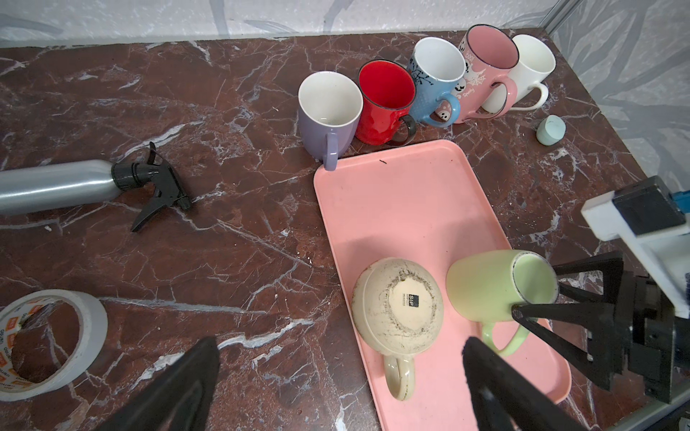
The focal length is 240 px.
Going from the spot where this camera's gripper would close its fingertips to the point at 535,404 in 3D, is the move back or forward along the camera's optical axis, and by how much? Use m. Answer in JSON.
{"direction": "back", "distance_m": 0.031}

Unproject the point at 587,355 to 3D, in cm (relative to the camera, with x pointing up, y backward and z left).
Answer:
(-11.4, -21.0, -21.1)

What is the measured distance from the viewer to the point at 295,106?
41.4cm

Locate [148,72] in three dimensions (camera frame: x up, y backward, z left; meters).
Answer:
(0.214, -0.389, 0.314)

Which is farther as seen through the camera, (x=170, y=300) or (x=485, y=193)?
(x=485, y=193)

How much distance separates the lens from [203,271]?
30.6 cm

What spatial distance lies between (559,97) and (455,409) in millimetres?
630

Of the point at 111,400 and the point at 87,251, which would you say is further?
the point at 87,251

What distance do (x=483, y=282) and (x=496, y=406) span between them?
24.1cm

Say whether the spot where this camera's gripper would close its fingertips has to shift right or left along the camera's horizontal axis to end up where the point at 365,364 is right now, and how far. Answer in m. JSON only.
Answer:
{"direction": "right", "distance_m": 0.027}

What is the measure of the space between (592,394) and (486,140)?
1.286 feet

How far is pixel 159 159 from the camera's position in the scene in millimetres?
328

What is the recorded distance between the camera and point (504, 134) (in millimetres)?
472

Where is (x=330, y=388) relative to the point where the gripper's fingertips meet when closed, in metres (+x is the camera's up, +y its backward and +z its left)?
(-0.141, -0.192, 0.015)

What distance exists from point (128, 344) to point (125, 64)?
0.395m

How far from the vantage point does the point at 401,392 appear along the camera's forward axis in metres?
0.244

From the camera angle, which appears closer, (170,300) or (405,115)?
(170,300)

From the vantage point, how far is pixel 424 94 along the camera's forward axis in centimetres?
36.6

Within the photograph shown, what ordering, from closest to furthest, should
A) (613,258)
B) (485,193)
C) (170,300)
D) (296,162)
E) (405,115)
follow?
(613,258) → (170,300) → (405,115) → (296,162) → (485,193)

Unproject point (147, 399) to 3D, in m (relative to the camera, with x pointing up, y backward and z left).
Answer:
(-0.046, -0.064, 0.052)

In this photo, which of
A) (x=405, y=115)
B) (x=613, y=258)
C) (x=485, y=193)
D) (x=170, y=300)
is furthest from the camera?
(x=485, y=193)

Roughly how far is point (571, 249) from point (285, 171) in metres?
0.489

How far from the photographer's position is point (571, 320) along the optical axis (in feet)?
0.675

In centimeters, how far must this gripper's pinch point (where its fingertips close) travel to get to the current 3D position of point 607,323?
22.3

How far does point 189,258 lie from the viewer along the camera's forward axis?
1.012 ft

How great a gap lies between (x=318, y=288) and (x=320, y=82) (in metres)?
0.266

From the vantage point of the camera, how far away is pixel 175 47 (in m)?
0.413
